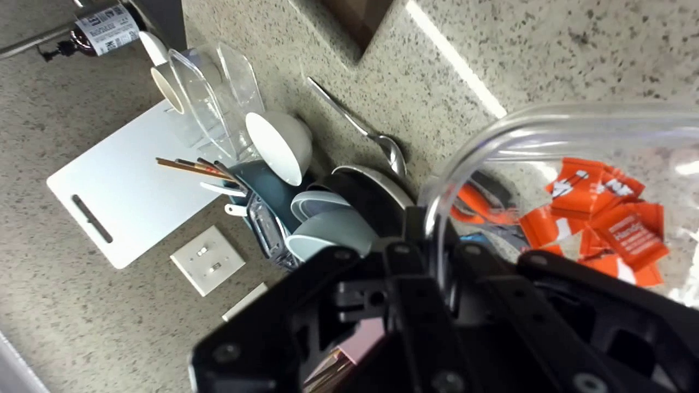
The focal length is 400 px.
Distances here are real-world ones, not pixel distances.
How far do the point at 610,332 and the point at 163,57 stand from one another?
99.8 centimetres

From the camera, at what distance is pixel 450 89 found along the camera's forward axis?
0.34 m

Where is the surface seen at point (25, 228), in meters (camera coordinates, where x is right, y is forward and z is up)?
(-0.653, 0.804, -0.063)

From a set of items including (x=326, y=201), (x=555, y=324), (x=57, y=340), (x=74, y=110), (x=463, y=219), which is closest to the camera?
(x=555, y=324)

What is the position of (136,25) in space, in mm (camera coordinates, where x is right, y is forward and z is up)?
(-474, 881, 378)

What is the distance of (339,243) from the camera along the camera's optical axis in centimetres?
44.6

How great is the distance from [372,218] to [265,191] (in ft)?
0.78

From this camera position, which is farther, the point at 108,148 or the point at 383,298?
the point at 108,148

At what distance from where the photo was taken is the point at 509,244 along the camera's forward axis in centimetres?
39.2

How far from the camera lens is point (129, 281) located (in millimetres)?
833

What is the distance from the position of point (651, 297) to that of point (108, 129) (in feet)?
3.33

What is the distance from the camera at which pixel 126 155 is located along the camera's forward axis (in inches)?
33.03

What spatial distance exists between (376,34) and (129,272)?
73.9cm

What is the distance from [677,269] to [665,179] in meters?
0.07

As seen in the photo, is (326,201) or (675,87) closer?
(675,87)

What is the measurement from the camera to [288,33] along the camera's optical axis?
19.01 inches

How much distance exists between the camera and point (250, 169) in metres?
0.65

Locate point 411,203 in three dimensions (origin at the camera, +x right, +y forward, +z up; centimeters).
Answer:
(6.9, 46.7, -0.7)

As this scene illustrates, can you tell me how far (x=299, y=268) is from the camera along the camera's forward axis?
0.381 feet

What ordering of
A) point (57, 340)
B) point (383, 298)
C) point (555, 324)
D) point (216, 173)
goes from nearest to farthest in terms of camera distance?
1. point (555, 324)
2. point (383, 298)
3. point (216, 173)
4. point (57, 340)

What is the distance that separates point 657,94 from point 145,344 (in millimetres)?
909

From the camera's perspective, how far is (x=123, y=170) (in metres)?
0.84
